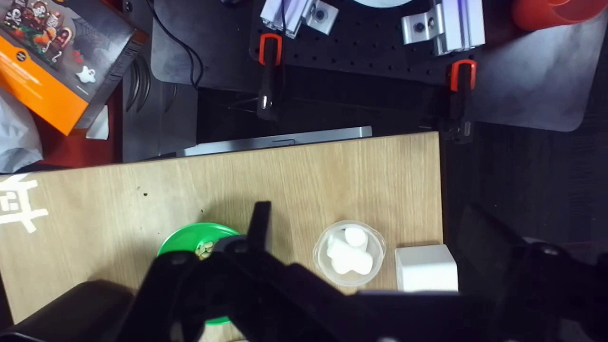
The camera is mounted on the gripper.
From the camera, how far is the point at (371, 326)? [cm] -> 7.3 cm.
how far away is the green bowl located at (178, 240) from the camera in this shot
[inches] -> 20.7 in.
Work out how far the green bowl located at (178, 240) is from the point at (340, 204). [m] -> 0.251 m.
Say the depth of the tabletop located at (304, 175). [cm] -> 53.7 cm.
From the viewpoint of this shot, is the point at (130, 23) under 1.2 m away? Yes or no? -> Yes.
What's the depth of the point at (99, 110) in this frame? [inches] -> 29.6 in.
